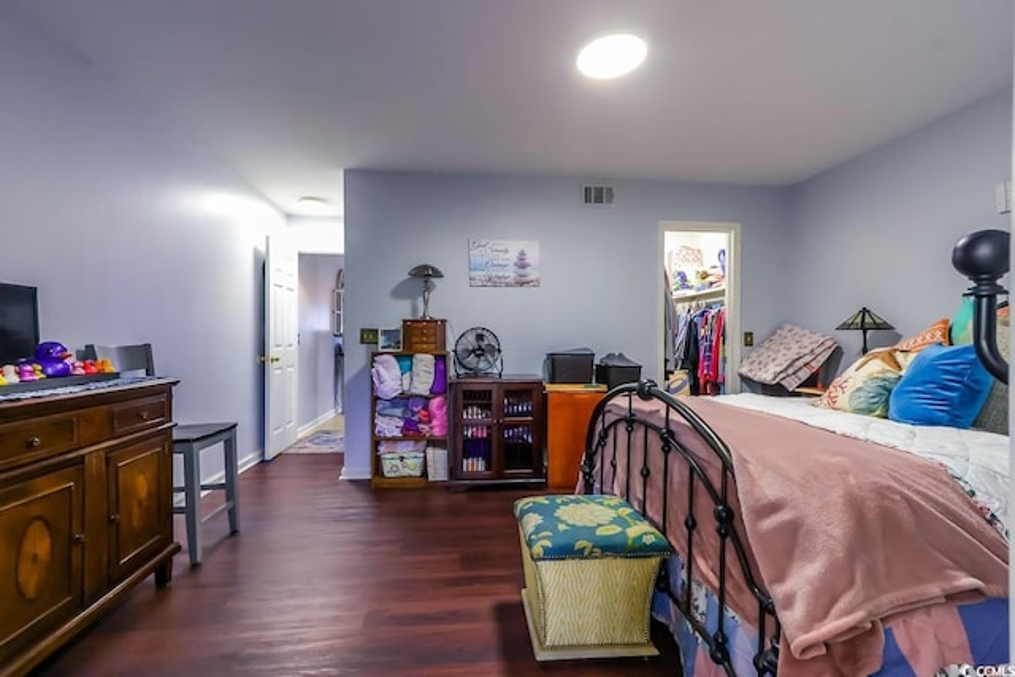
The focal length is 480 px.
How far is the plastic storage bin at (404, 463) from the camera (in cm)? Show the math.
Edges: (380, 465), (424, 464)
Actual size ≈ 32.8 cm
Size in the image = √((424 − 380)² + (465 − 464)²) = 44 px
Depth = focal length × actual size ÷ size in the image = 480 × 32.8 ÷ 44 = 357.8 cm
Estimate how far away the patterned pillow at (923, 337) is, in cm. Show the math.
Edges: (897, 349), (950, 321)
Actual size ≈ 30.6 cm
Size in the image = √((950 − 897)² + (349 − 321)²) = 60 px
Depth = focal length × actual size ÷ size in the image = 480 × 30.6 ÷ 60 = 244.8 cm
